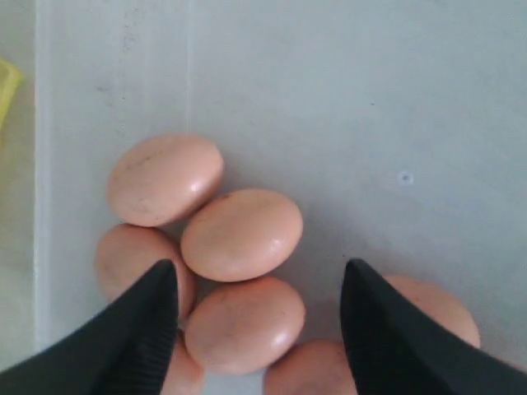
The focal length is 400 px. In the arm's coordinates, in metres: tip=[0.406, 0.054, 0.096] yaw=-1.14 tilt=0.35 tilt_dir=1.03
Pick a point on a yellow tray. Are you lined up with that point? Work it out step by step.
Yellow tray: at (13, 73)
Going straight down, the gripper lands at: (282, 249)
Gap right in the picture ~ -0.148 m
Gap up in the picture ~ 0.079 m
Picture right, in the arm's axes = (cos(yaw), sin(yaw)) = (cos(-1.14), sin(-1.14)) = (0.418, -0.909)
Picture up, in the arm's axes = (-sin(yaw), cos(yaw)) = (0.909, 0.418)
Move = gap right * picture right + gap up * picture up = -0.148 * (0.418, -0.909) + 0.079 * (0.909, 0.418) = (0.010, 0.168) m
Goal = tip + move = (0.406, 0.054) + (0.010, 0.168) = (0.416, 0.222) m
Length of the move = sqrt(0.010**2 + 0.168**2) = 0.168 m
Lined up (within 0.02 m)? 0.168 >= 0.02, so no
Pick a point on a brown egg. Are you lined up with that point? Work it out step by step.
Brown egg: at (248, 322)
Going straight down, the gripper lands at: (282, 249)
Gap right in the picture ~ -0.012 m
Gap up in the picture ~ -0.029 m
Picture right, in the arm's axes = (cos(yaw), sin(yaw)) = (cos(-1.14), sin(-1.14)) = (0.418, -0.909)
Picture up, in the arm's axes = (-sin(yaw), cos(yaw)) = (0.909, 0.418)
Move = gap right * picture right + gap up * picture up = -0.012 * (0.418, -0.909) + (-0.029) * (0.909, 0.418) = (-0.031, -0.001) m
Goal = tip + move = (0.406, 0.054) + (-0.031, -0.001) = (0.375, 0.053) m
Length of the move = sqrt((-0.031)**2 + (-0.001)**2) = 0.031 m
Lined up (within 0.02 m)? 0.031 >= 0.02, so no
